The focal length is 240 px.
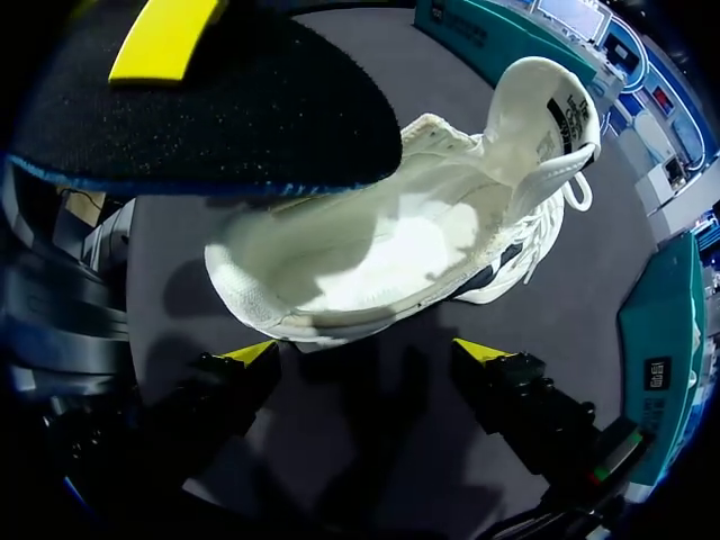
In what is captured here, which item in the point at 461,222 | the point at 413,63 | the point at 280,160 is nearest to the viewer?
the point at 280,160

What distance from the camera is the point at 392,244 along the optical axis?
190mm

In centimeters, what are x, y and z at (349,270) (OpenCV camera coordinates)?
(-1.2, 0.9, 18.3)

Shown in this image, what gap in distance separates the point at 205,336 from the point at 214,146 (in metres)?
0.204

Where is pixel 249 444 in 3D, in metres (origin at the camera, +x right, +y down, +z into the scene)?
(-0.103, 0.166, 0.145)

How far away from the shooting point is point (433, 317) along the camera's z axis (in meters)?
0.186

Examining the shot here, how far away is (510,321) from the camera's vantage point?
184mm

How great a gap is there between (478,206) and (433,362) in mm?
138

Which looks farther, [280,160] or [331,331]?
[331,331]

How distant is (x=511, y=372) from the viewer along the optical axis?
6.6cm

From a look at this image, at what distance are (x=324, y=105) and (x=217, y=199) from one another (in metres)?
0.215

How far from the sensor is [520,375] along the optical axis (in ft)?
0.209

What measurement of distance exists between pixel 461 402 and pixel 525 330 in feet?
0.296

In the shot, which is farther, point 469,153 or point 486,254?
point 469,153

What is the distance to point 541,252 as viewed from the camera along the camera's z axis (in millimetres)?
158

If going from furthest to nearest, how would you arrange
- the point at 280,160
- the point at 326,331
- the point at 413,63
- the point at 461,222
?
the point at 413,63, the point at 461,222, the point at 326,331, the point at 280,160

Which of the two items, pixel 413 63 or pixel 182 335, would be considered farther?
pixel 413 63

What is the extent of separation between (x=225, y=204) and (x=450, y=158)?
214 millimetres

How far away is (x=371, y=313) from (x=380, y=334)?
88mm

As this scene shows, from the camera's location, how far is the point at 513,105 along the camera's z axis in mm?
78

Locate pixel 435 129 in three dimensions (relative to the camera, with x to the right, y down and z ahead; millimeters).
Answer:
(32, -59, 95)

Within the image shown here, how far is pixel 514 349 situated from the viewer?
0.176m

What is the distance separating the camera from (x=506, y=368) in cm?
6.9
